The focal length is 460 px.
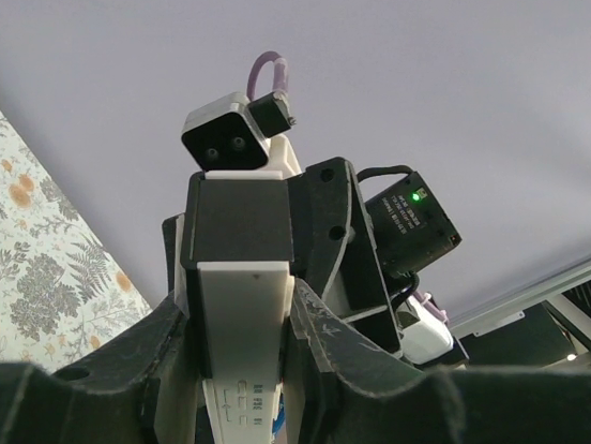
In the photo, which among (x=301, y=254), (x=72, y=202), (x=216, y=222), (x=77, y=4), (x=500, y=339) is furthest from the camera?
(x=500, y=339)

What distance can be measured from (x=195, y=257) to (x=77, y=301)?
26.07 inches

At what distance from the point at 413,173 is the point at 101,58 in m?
0.63

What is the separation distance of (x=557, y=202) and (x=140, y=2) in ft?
2.59

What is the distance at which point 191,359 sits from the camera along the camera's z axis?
9.0 cm

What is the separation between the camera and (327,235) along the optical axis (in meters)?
0.21

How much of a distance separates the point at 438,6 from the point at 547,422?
0.81m

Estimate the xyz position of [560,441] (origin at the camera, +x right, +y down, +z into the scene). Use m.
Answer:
(0.018, 0.015, 0.032)

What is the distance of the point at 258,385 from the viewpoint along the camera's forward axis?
0.417 feet

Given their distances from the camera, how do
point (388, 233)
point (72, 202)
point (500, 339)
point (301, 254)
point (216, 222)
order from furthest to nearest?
point (500, 339) > point (72, 202) > point (388, 233) > point (301, 254) > point (216, 222)

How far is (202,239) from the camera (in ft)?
0.31

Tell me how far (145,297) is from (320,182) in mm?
734

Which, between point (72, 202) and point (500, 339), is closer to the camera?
point (72, 202)

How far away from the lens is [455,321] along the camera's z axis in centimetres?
92.9

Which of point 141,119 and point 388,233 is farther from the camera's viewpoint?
point 141,119

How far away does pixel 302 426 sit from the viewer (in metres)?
0.09

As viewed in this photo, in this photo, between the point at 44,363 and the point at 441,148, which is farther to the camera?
the point at 441,148

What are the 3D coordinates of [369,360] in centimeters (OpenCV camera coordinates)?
(1.3, 2.4, 8.0)

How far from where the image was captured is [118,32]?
72.3cm

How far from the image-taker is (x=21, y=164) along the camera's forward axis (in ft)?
2.32

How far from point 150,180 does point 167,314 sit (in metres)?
0.75

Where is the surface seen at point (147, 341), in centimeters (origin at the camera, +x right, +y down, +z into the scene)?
(-2.9, 2.3, 8.6)

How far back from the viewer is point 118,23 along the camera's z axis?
2.356 feet
